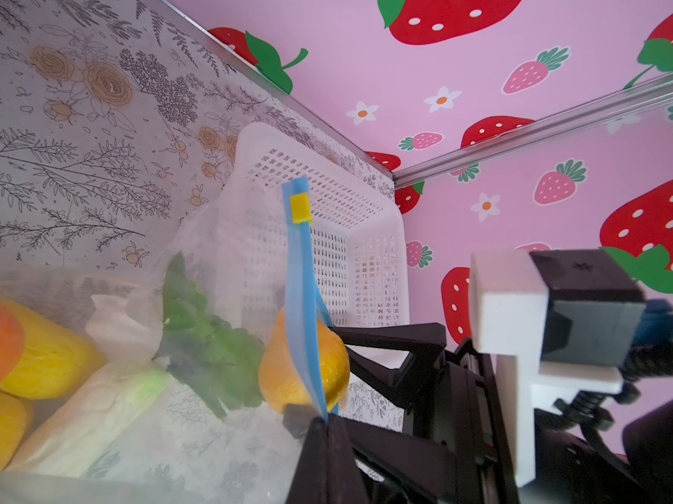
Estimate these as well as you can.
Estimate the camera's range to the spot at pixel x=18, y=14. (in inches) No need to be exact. About 10 in.
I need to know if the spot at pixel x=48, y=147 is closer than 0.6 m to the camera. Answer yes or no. Yes
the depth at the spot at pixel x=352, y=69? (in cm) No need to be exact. I'd estimate 49 cm.
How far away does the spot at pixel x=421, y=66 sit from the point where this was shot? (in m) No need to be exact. It's roughly 0.49 m from the lens.
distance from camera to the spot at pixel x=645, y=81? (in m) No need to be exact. I'd estimate 0.54 m.
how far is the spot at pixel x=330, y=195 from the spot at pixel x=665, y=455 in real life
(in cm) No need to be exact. roughly 40 cm
